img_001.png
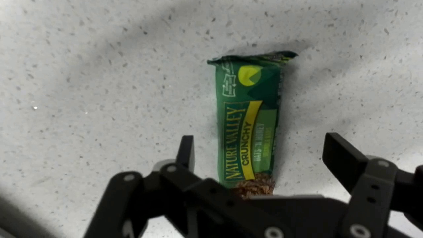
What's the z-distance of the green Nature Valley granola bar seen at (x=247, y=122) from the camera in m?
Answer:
0.161 m.
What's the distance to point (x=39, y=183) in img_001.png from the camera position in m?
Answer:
0.188 m.
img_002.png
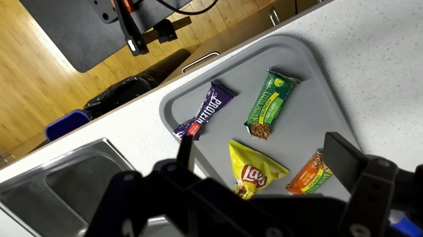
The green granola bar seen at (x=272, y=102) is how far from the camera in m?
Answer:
0.393 m.
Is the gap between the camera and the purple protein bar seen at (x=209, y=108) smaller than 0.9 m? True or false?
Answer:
True.
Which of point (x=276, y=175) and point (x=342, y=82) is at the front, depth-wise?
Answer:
Point (x=342, y=82).
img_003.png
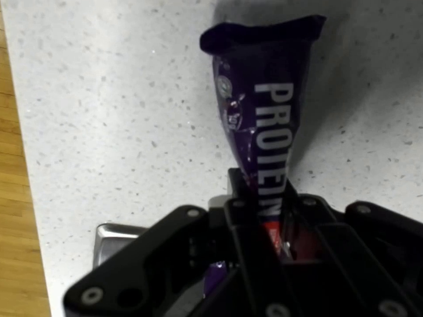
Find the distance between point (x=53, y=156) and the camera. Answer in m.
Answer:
0.186 m.
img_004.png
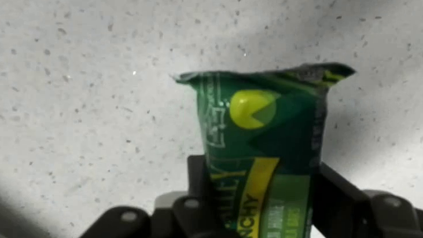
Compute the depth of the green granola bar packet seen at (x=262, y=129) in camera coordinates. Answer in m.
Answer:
0.132 m.
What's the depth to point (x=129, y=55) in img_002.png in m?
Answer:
1.494 m.
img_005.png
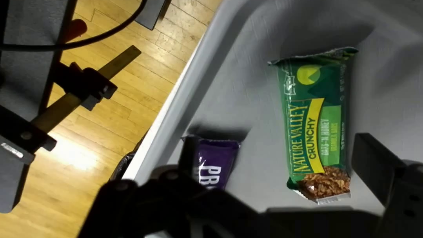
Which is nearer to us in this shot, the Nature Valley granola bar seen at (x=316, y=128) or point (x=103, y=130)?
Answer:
The Nature Valley granola bar seen at (x=316, y=128).
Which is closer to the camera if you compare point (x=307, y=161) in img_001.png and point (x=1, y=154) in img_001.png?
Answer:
Point (x=1, y=154) in img_001.png.
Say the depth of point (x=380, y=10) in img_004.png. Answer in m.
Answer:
0.216 m.
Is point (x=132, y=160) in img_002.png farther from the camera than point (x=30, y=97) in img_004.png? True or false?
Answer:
True.
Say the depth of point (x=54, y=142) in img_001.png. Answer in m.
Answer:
0.173 m.
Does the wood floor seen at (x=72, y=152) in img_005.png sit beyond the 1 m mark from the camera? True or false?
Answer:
True.
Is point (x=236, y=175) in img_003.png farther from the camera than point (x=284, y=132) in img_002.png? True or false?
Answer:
False.
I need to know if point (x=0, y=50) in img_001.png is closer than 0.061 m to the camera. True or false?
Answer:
False.
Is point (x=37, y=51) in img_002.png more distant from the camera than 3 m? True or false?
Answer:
False.
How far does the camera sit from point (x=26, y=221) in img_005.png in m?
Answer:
1.991 m.
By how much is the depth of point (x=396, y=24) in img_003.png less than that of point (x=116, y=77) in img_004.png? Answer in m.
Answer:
0.062 m.
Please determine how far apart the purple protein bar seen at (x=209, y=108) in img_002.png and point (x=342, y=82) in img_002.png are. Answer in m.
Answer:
0.216 m.
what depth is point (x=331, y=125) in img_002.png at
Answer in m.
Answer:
0.411 m.
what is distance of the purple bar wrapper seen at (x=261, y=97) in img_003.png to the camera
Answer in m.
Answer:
0.120 m.
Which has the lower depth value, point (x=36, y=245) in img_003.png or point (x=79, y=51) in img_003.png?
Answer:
Point (x=79, y=51) in img_003.png.
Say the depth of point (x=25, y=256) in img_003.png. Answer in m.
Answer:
1.801 m.
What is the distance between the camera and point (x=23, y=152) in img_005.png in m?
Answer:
0.251 m.
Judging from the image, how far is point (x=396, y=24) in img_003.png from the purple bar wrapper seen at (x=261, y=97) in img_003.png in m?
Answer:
0.072 m.
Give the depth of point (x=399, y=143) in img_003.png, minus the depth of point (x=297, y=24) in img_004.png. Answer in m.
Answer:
-0.029 m.
